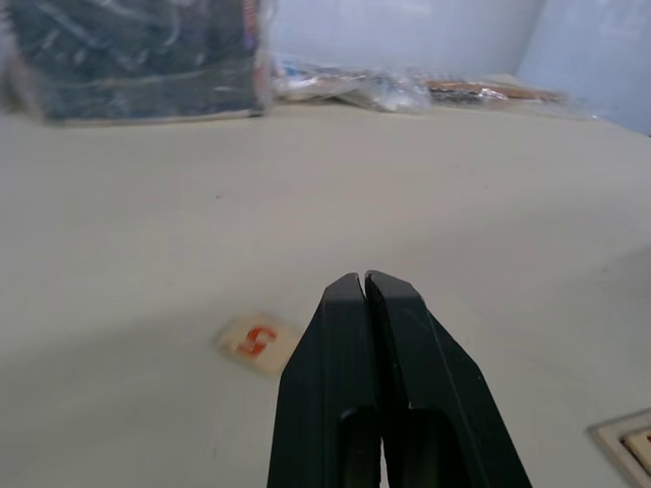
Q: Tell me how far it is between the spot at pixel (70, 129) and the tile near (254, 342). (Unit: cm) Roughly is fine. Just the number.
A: 30
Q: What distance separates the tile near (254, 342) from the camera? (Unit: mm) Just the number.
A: 207
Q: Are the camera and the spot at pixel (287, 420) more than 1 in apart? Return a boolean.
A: True
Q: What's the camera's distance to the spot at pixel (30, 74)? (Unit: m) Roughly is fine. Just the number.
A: 0.34
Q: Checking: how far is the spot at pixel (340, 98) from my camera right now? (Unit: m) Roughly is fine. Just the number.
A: 0.53
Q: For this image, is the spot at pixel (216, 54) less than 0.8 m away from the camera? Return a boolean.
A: True
